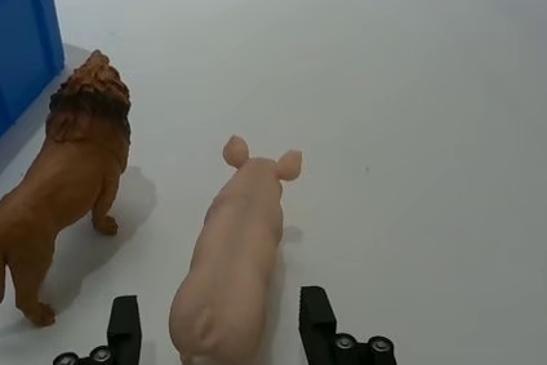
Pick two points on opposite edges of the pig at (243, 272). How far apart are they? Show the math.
Physical span ≈ 2.8 cm
Edge pixels: (191, 261), (272, 279)
Apparent span = sqrt((272 - 191)^2 + (279 - 261)^2) = 83 px
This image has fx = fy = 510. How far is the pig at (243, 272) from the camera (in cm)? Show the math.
Depth = focal length * physical span / apparent span = 510 * 2.8 / 83 = 17.2 cm
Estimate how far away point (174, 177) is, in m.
0.252
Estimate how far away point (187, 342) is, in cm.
15.0
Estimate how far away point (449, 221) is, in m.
0.237
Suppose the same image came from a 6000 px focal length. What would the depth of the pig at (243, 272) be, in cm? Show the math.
Depth = focal length * physical span / apparent span = 6000 * 2.8 / 83 = 202.4 cm
